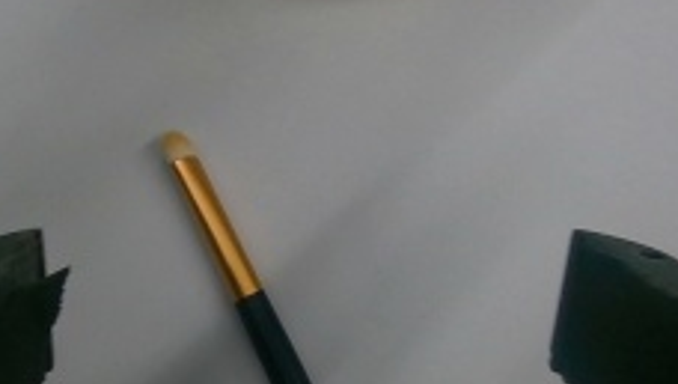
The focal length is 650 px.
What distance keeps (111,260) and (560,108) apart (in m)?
0.122

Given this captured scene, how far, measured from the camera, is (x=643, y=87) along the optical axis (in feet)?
0.610

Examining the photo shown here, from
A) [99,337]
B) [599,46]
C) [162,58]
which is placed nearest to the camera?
[99,337]

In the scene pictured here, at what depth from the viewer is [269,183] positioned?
161mm

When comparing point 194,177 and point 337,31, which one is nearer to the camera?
point 194,177

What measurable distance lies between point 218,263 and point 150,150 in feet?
0.111

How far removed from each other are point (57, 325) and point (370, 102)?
95 millimetres

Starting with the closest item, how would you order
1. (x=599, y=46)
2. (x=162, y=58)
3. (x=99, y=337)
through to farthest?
(x=99, y=337)
(x=162, y=58)
(x=599, y=46)

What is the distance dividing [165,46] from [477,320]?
0.342 feet

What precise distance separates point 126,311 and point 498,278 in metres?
0.091

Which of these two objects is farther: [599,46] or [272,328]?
[599,46]

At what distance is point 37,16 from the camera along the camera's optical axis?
161mm

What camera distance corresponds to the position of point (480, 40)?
181mm

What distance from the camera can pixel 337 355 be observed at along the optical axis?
0.153 m

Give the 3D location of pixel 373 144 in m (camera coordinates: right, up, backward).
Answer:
(0.008, 0.012, -0.168)

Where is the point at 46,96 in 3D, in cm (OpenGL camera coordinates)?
(-7.4, 2.4, -15.6)

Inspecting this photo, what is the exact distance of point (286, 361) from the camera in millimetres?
147

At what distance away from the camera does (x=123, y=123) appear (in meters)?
0.158

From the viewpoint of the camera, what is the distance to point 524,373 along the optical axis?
6.30 inches

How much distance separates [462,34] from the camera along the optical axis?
0.181 meters

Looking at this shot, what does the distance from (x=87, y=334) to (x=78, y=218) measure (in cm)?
2.8

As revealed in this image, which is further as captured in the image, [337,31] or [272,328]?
[337,31]

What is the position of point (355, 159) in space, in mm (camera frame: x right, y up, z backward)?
(4, 8, -166)
